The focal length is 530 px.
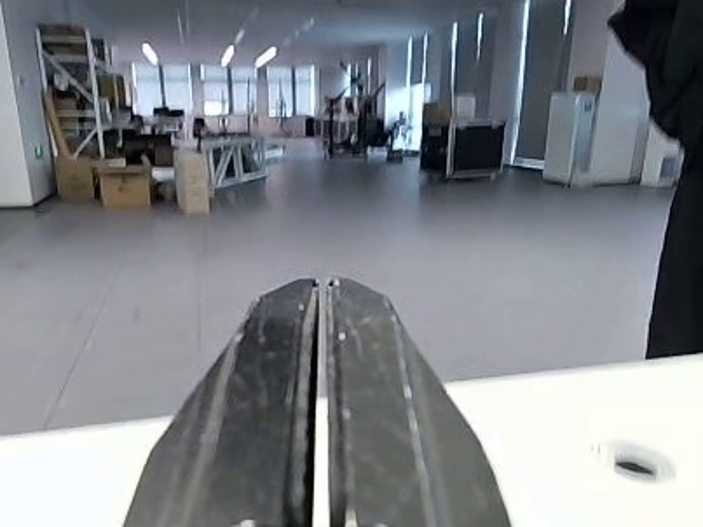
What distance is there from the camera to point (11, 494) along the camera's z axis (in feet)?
1.22

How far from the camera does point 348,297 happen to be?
3.21 inches

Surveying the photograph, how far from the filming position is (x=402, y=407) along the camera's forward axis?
0.06m

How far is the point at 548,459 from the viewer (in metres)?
0.43

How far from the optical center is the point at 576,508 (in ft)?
1.24

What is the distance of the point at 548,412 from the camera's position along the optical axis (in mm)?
490

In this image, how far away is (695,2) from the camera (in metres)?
1.06

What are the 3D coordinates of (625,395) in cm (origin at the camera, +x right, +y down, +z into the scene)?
(26.6, 12.8, 52.3)

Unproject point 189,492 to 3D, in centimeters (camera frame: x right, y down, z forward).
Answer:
(-1.7, 2.4, 5.5)

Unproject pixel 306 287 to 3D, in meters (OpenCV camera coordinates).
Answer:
(-0.007, 0.004, 0.081)

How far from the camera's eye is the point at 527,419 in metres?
0.48

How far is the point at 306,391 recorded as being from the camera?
64mm
